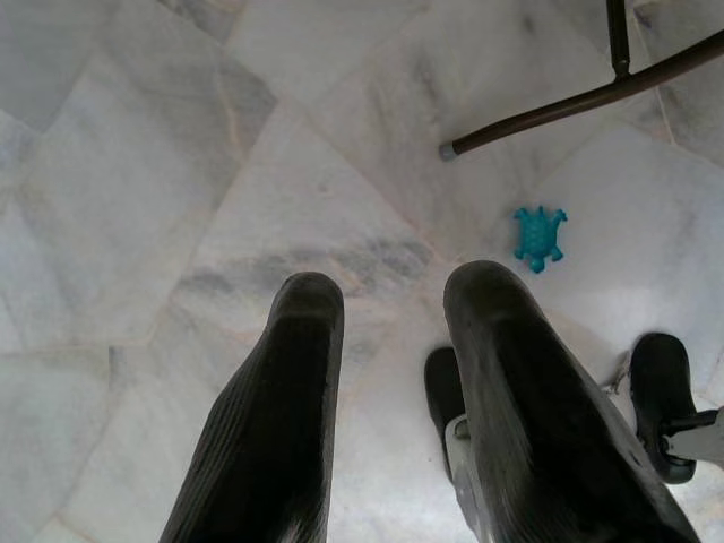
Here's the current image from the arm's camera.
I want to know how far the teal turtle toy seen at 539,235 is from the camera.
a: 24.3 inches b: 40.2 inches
a
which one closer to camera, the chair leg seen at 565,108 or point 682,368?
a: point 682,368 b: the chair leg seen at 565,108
b
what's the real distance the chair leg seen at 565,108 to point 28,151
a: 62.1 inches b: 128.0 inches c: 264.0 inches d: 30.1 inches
d
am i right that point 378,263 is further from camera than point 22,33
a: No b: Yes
a
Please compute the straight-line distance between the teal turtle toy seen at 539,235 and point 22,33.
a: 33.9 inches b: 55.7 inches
a
